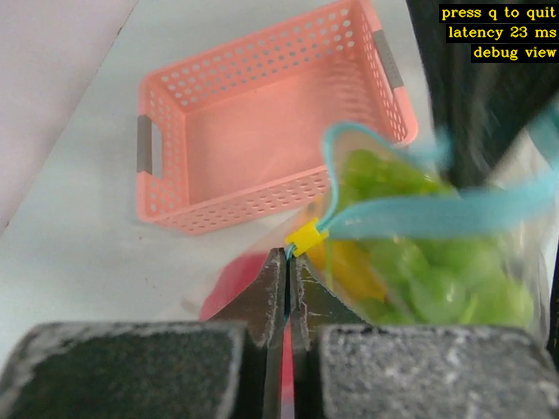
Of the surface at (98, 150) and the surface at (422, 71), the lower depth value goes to the surface at (422, 71).
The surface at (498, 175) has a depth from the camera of 13.0 cm.
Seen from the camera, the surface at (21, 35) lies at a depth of 56.2 cm.
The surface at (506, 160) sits 12.6 cm from the camera.
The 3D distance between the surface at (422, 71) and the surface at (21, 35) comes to 57.2 cm.
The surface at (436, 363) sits 3.1 cm from the camera.
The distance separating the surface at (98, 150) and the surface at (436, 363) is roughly 63.8 cm.
